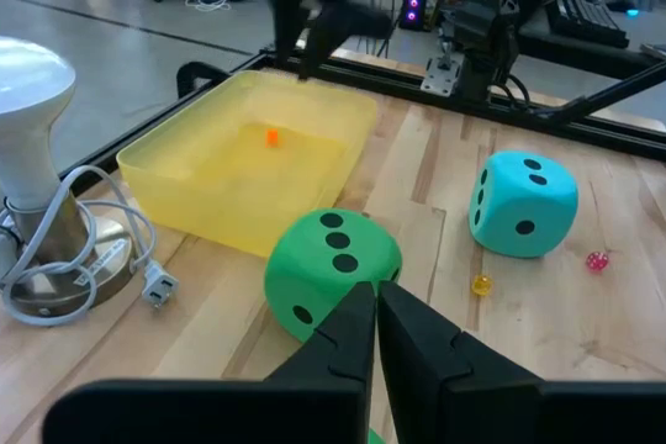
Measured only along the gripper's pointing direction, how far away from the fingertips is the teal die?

0.246m

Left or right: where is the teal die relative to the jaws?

right

